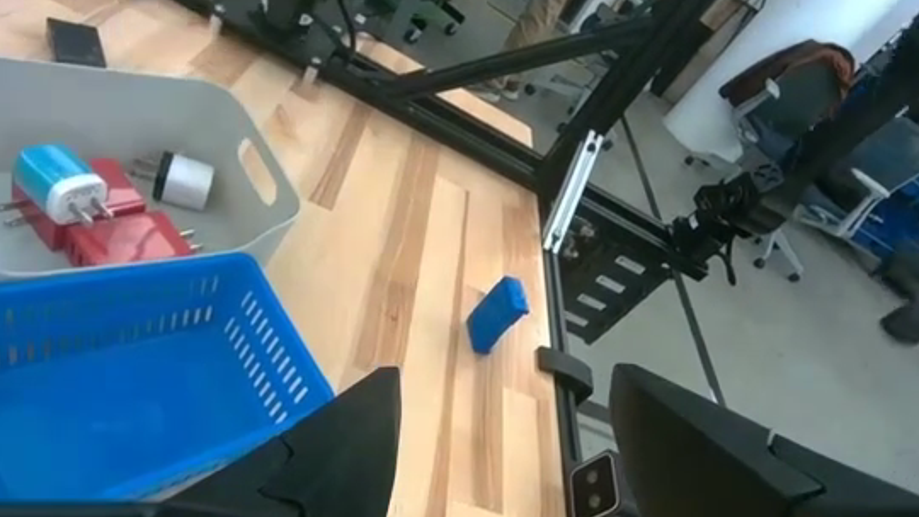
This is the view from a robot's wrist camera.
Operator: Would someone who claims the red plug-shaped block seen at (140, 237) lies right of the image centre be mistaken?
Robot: yes
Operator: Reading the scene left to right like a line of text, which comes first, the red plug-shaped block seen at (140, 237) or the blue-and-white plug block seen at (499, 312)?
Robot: the red plug-shaped block
